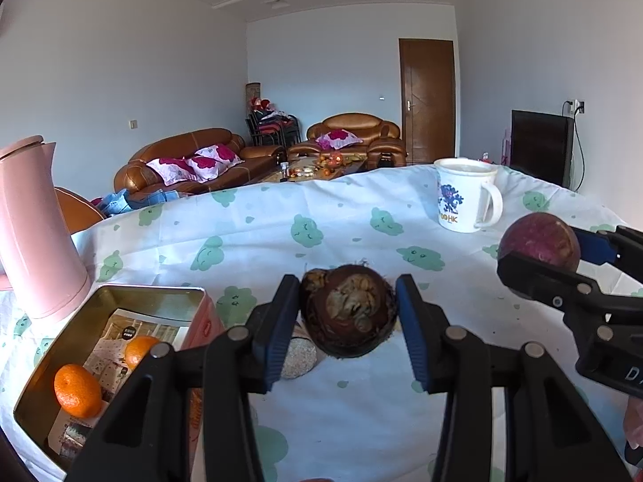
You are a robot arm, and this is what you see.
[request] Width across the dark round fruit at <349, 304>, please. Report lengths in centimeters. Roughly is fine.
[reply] A gripper closing on the dark round fruit at <349, 304> needs an opening of about 4 cm.
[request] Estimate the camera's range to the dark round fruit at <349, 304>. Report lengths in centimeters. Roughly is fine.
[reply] From the viewpoint of this photo, the dark round fruit at <349, 304> is 10 cm away.
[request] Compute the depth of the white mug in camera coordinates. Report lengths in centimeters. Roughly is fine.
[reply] The estimated depth of the white mug from the camera is 34 cm.
